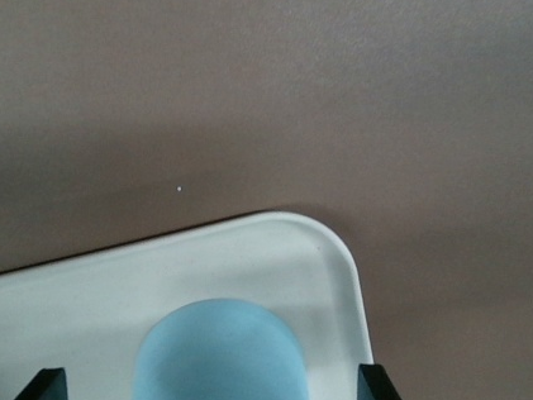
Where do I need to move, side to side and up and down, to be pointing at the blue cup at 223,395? 0.3 cm right and 0.4 cm down, then it's aligned.
